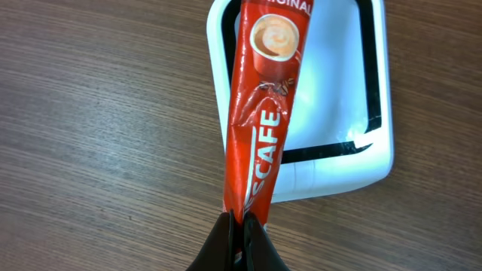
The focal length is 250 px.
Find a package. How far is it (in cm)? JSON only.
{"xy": [275, 19], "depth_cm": 7.9}
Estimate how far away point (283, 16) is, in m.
0.08
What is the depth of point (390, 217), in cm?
17.7
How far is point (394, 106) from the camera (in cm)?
19.4
